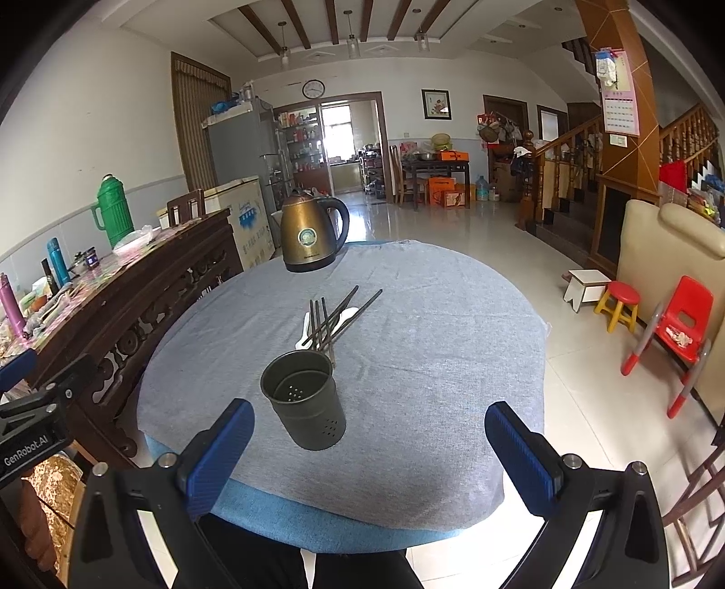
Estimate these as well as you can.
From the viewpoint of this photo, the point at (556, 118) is 11 feet away.
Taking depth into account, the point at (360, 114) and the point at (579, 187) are 11 feet apart.
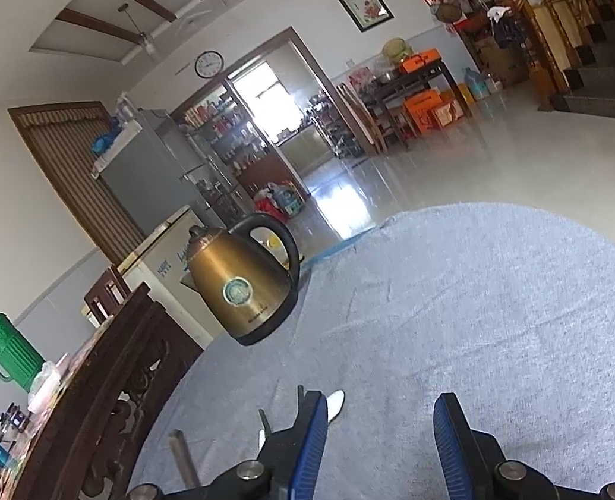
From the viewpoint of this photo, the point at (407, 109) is 12 feet away.
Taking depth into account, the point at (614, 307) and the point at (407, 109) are 13 feet apart.
